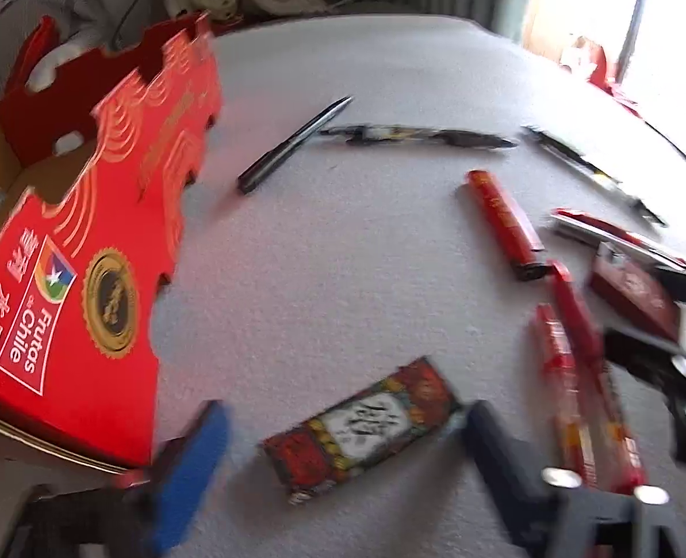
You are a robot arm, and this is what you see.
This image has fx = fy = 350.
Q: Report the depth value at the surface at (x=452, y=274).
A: Depth: 6.1 inches.
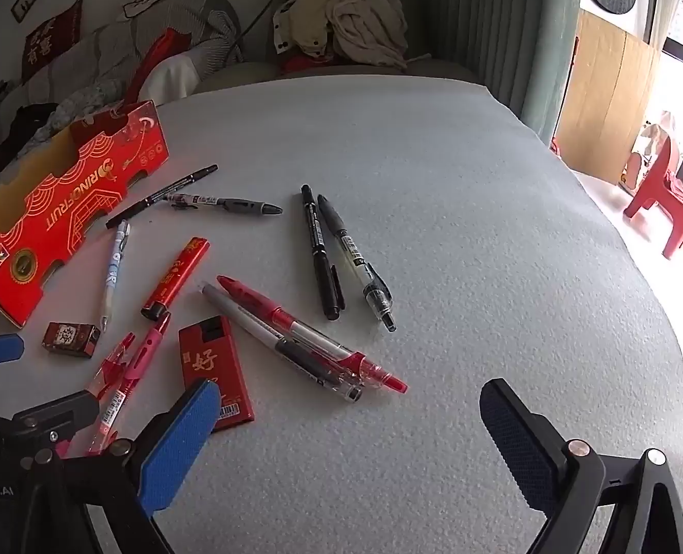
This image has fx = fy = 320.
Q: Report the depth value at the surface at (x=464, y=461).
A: Depth: 5.2 inches.
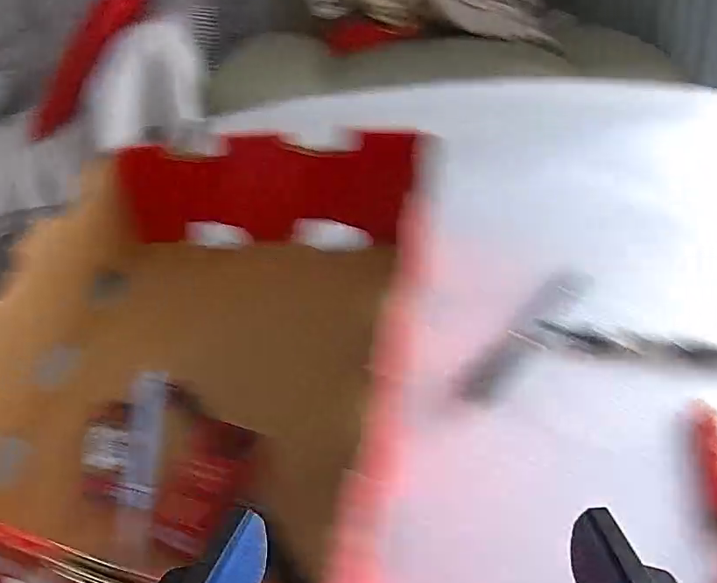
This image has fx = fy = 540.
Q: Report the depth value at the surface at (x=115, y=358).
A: Depth: 12.9 inches.
